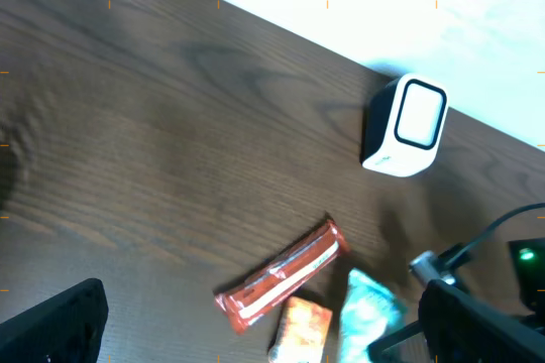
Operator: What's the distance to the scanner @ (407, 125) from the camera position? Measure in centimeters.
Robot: 41.8
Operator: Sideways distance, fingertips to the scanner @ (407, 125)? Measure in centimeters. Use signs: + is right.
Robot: 18.5
